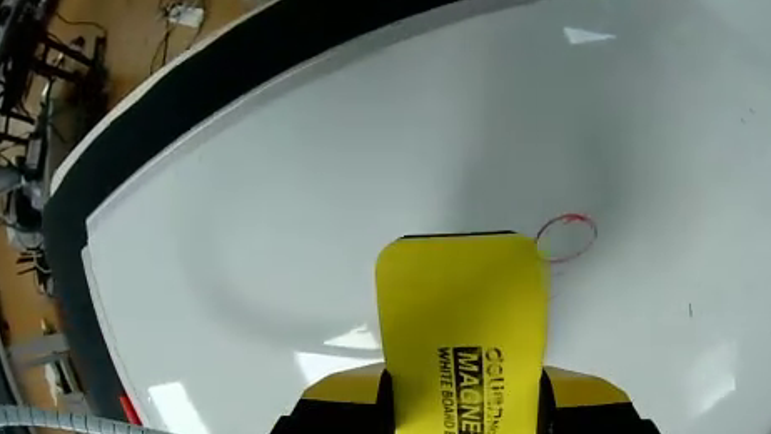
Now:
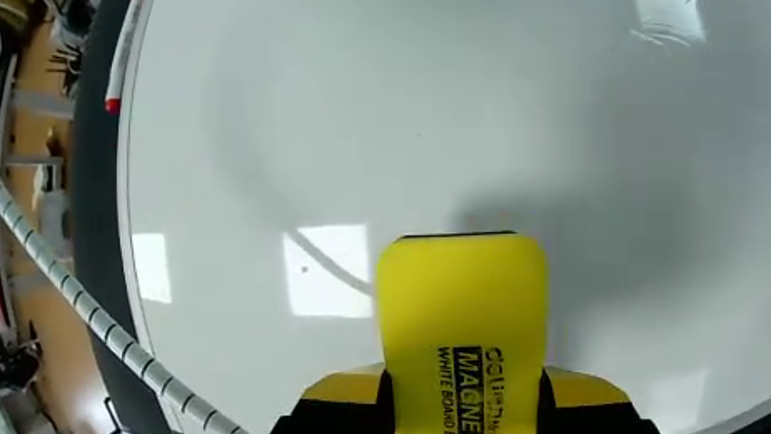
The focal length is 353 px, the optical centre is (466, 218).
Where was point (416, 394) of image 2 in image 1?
moved
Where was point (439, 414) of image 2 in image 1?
moved
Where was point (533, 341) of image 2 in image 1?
moved
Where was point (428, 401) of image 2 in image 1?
moved
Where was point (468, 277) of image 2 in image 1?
moved
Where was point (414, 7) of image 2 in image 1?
out of view
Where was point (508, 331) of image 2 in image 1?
moved
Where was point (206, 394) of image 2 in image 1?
out of view
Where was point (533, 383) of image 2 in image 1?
on the gripper
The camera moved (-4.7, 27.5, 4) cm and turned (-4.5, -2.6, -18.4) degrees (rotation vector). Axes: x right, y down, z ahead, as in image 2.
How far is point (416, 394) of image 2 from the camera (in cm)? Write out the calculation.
In image 1: it moved, so can't triangulate
Depth by eye ≈ 8.9 cm
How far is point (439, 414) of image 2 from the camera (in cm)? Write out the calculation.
In image 1: it moved, so can't triangulate
Depth by eye ≈ 8.9 cm
